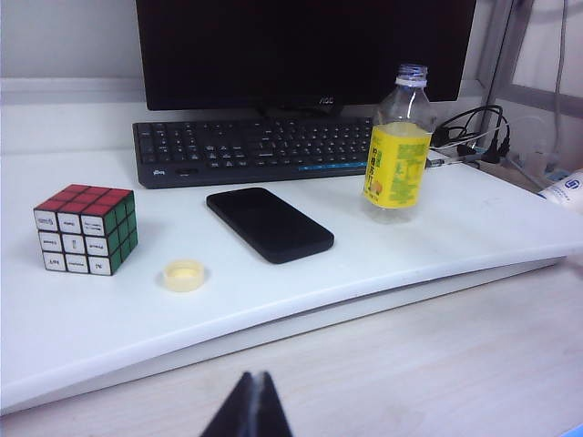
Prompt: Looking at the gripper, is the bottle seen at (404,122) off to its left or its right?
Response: right

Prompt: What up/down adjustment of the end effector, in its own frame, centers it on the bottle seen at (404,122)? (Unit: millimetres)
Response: down: 41 millimetres

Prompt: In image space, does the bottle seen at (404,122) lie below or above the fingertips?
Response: above

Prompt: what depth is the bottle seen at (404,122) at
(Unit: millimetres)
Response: 432 millimetres

